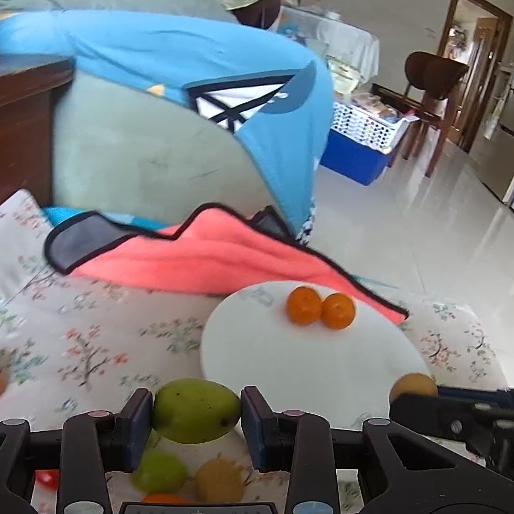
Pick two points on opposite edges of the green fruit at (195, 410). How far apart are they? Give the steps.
Physical size ≈ 2.4 cm
Endpoints: (194, 443), (198, 378)
Apparent size = √((198 − 194)² + (443 − 378)²) = 65 px
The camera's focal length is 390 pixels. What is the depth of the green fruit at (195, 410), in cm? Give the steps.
Distance = focal length × physical size / apparent size = 390 × 2.4 / 65 = 14.4 cm
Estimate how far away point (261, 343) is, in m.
0.317
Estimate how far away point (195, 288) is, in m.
0.360
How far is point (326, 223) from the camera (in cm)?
128.3
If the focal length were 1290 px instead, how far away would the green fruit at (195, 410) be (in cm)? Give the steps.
Distance = focal length × physical size / apparent size = 1290 × 2.4 / 65 = 47.6 cm
